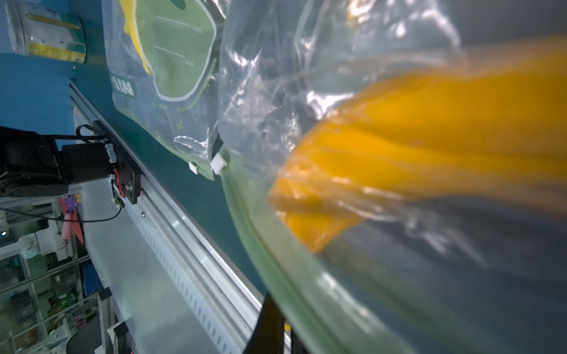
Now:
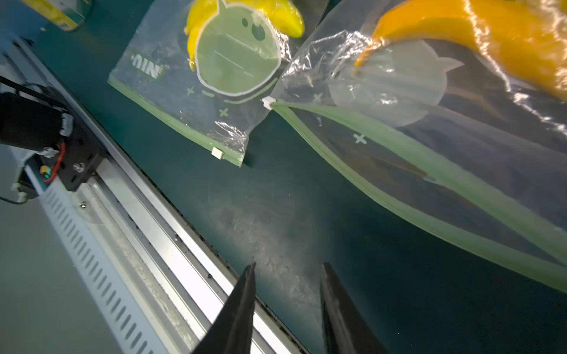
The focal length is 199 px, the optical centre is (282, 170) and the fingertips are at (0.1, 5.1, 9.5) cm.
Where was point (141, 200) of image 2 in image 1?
[170, 209]
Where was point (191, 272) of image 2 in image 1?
[215, 270]
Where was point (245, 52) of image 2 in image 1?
[180, 32]
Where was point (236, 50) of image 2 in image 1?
[172, 34]
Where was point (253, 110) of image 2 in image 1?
[203, 107]
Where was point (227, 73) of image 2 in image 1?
[172, 70]
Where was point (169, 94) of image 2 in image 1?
[145, 112]
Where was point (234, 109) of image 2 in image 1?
[187, 116]
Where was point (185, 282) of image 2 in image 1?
[214, 278]
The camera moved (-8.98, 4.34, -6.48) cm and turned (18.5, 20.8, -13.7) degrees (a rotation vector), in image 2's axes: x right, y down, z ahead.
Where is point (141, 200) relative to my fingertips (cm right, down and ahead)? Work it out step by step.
In image 1: (170, 209)
Lens distortion: small
With the camera's turn undone = (170, 209) rotated by (-18.5, -20.8, 13.7) degrees = (-5, 258)
Disparity in x = -5 - 141 = -146 px
Pixels from centre = -5 - 282 = -287 px
Depth = (focal length * move right - pixels from centre * move ahead) / disparity = (199 * (-8.98) - (-287) * (-6.48)) / (-146) = (-1787.02 - 1859.76) / (-146) = -3646.78 / (-146) = 25.0 cm
Right of the camera: about -17.7 cm
Down from the camera: about 3.6 cm
Offset = (right, down, depth) - fingertips = (-17.7, 3.6, 25.0) - (0.1, 5.1, 9.5) = (-17.8, -1.5, 15.5) cm
Would the fingertips close on that exact spot? no
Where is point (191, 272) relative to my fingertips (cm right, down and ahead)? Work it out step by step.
In image 1: (215, 270)
Lens distortion: small
With the camera's turn undone = (215, 270) rotated by (-18.5, -20.8, 13.7) degrees = (27, 378)
Disparity in x = 27 - 191 = -164 px
Pixels from centre = 27 - 282 = -255 px
Depth = (focal length * move right - pixels from centre * move ahead) / disparity = (199 * (-8.98) - (-255) * (-6.48)) / (-164) = (-1787.02 - 1652.4) / (-164) = -3439.42 / (-164) = 21.0 cm
Right of the camera: about -9.6 cm
Down from the camera: about 10.1 cm
Offset = (right, down, depth) - fingertips = (-9.6, 10.1, 21.0) - (0.1, 5.1, 9.5) = (-9.7, 5.0, 11.5) cm
Would the fingertips close on that exact spot? no
